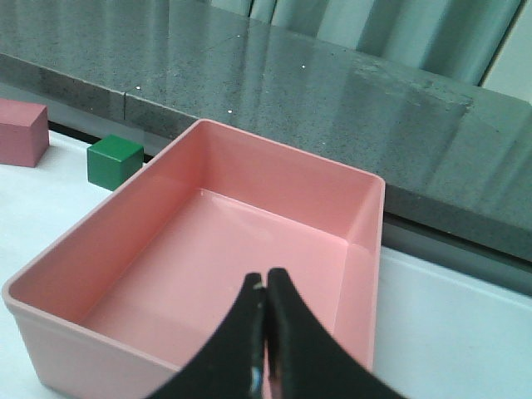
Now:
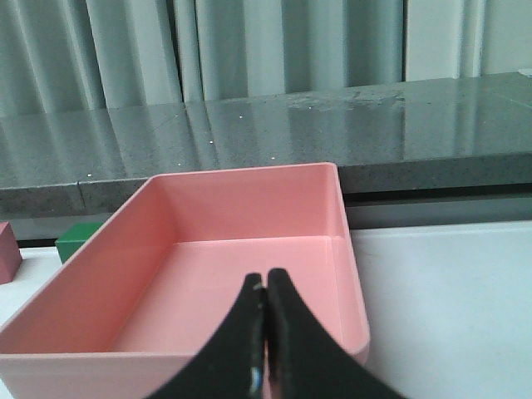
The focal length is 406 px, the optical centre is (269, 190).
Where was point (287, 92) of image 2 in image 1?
[358, 49]
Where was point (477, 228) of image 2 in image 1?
[489, 288]
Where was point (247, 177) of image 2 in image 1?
[292, 158]
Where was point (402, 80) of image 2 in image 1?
[479, 84]
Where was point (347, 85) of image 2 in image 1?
[422, 66]
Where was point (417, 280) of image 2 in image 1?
[415, 325]
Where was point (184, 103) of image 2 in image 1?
[249, 19]
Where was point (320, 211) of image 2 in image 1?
[349, 216]
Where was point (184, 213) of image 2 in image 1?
[218, 165]
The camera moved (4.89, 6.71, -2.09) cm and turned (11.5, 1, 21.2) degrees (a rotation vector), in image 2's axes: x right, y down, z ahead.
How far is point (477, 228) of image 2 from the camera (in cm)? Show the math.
Match in image 1: (489, 288)
Lens distortion: small
With the camera's turn undone = (489, 288) rotated by (-11.5, -1, -21.2) degrees = (527, 285)
Shift in y = 285 - 228 = 57 px
Pixels from centre = 285 - 190 = 95 px
Depth = (focal length · move down - pixels from centre · move ahead) / shift = (406 · 6.71 - 95 · (-2.09)) / 57 = (2724.26 - (-198.55)) / 57 = 2922.81 / 57 = 51.3 cm
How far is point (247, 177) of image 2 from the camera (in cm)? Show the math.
Match in image 1: (292, 158)
Lens distortion: small
With the camera's turn undone = (292, 158) rotated by (-11.5, -1, -21.2) degrees = (287, 233)
Shift in y = 233 - 177 = 56 px
Pixels from centre = 233 - 190 = 43 px
Depth = (focal length · move down - pixels from centre · move ahead) / shift = (406 · 6.71 - 43 · (-2.09)) / 56 = (2724.26 - (-89.87)) / 56 = 2814.13 / 56 = 50.3 cm
